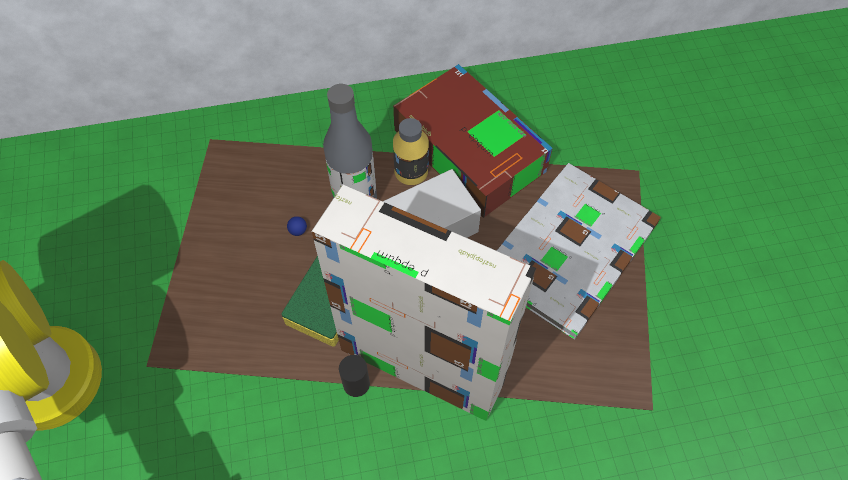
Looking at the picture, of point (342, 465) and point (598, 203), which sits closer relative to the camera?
point (342, 465)

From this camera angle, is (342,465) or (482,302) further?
(342,465)

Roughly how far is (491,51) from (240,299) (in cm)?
70.8

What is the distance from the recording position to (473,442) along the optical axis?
36.02 inches

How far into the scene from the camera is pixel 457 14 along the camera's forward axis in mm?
1339

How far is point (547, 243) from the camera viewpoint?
1028mm

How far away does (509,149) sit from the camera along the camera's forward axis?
1053mm

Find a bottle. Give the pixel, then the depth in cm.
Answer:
[410, 152], 102.9 cm

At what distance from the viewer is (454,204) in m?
1.01

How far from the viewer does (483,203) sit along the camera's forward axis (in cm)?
103.7

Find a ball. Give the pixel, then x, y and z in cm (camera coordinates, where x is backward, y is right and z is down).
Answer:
(296, 226), at (-103.1, -17.0, -1.8)

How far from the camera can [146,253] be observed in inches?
40.94

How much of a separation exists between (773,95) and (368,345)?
0.74m

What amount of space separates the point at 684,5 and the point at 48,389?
4.021ft

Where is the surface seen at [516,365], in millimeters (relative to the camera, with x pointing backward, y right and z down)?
(-961, 115, 156)

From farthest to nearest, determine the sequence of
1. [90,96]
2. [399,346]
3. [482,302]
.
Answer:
[90,96] > [399,346] > [482,302]

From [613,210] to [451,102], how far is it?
0.888 feet

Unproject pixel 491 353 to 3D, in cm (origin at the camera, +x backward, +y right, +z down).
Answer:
(-74.6, 6.5, 10.9)

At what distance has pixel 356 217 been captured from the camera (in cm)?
71.8
